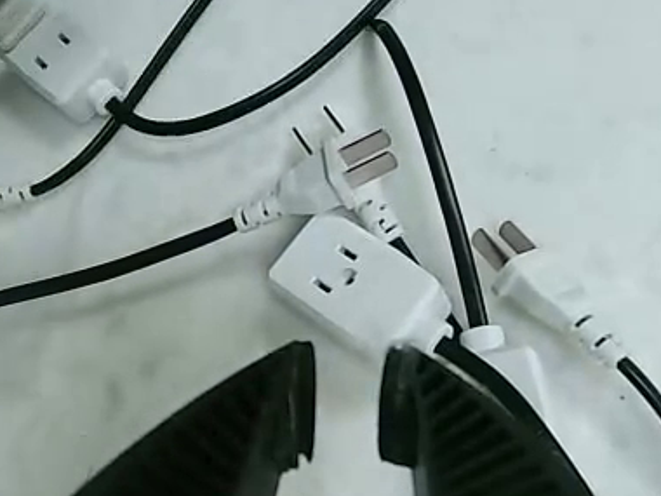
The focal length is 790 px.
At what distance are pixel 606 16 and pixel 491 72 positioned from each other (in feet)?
0.134

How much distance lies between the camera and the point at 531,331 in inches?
8.99

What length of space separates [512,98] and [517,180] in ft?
0.098

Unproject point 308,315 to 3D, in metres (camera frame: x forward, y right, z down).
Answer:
(0.234, -0.006, 0.020)

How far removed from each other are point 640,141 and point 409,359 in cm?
14.5

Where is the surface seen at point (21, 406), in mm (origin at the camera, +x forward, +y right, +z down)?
(263, -102, 52)

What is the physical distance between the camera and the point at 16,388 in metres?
0.266

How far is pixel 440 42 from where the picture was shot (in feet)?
0.899

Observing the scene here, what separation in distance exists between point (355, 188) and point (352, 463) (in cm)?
8.3

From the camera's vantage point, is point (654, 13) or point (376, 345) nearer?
point (376, 345)

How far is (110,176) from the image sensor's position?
29.0cm

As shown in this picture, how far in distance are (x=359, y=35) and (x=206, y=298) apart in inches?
4.27

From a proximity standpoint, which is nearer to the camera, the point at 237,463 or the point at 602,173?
the point at 237,463

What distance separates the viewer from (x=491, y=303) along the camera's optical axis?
0.235 m

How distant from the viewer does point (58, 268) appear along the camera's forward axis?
0.280 m

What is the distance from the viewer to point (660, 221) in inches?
9.07

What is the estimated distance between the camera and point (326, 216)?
9.34 inches

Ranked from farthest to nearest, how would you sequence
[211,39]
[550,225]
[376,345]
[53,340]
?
1. [211,39]
2. [53,340]
3. [550,225]
4. [376,345]

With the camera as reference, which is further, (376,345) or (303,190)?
(303,190)

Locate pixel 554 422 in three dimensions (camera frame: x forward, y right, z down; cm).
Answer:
(21.7, 6.2, 4.8)

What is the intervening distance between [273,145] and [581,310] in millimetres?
119

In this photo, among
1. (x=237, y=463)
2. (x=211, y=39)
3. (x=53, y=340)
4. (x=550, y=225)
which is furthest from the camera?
(x=211, y=39)

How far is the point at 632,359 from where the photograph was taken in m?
0.218
